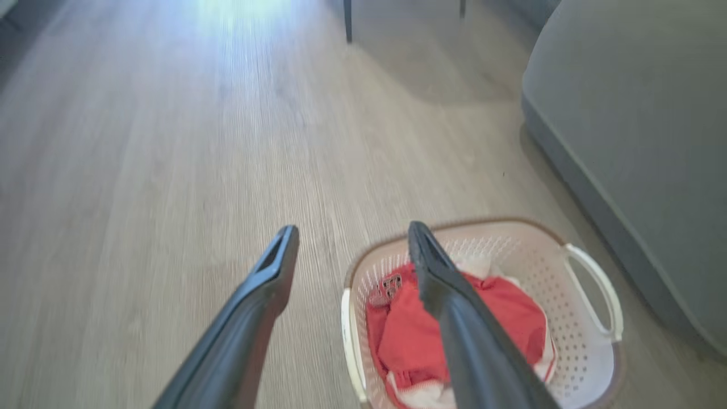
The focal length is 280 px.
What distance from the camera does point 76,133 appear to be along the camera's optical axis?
77.3 centimetres

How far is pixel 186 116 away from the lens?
2.512 ft

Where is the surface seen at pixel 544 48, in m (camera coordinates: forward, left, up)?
(0.457, -0.310, 0.249)

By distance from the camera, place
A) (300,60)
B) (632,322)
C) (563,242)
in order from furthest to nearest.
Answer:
(300,60) → (632,322) → (563,242)

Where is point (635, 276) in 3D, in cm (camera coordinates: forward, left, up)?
(40.1, -41.6, -12.4)

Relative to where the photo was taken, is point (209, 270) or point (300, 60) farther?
point (300, 60)

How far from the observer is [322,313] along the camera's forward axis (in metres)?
0.473

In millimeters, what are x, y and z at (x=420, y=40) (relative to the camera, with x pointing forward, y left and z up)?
(865, -185, 486)

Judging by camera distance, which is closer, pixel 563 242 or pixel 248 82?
pixel 563 242

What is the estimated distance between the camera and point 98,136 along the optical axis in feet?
2.486

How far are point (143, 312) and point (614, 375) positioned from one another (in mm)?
703

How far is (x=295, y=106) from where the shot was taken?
75.0 centimetres

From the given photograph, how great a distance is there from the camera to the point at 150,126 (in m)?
0.757

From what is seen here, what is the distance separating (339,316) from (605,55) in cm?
55.3

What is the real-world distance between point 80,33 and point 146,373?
56.31 inches

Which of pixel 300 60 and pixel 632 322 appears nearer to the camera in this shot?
pixel 632 322

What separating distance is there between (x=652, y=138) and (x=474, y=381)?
0.451 meters

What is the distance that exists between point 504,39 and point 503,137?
418 millimetres

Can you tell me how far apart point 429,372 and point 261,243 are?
371mm

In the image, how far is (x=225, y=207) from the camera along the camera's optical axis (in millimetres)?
601

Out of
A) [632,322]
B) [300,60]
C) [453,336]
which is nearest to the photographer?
[453,336]

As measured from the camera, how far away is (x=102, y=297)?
0.516 metres

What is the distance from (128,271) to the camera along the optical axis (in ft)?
1.772
